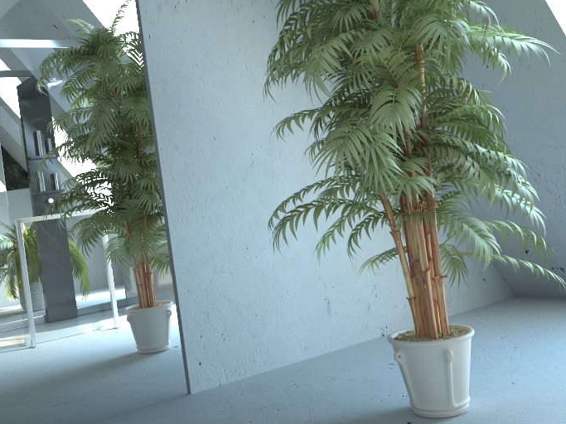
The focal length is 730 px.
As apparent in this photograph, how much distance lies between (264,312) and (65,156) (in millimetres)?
1157

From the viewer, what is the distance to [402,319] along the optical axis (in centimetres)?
391

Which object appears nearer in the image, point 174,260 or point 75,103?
point 75,103

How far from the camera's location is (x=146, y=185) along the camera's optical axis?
3079 millimetres

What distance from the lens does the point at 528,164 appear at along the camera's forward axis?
3626 mm

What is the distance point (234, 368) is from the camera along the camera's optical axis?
3.27m

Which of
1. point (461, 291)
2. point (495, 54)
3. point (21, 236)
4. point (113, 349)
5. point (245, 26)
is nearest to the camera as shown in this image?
point (495, 54)

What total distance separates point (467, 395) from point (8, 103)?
6.44 feet

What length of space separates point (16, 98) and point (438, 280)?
1.70 m

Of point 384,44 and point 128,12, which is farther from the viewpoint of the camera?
point 128,12

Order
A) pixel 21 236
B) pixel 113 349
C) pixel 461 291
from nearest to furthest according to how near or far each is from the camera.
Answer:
pixel 21 236, pixel 113 349, pixel 461 291

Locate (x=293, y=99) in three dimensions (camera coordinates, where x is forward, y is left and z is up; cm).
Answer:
(356, -5, 55)

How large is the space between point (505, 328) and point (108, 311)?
6.29ft

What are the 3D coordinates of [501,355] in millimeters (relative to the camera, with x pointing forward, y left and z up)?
(3138, -907, -596)

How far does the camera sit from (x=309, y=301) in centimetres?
355

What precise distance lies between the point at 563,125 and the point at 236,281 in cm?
161

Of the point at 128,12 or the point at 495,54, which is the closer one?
the point at 495,54

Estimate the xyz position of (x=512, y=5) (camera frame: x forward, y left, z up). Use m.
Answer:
(3.02, -0.93, 0.84)

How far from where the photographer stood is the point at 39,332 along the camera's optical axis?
277 centimetres

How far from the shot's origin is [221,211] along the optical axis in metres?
3.28

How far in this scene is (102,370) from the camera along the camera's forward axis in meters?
2.92

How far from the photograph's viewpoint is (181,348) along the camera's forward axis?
3134mm

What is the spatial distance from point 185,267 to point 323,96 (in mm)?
1159
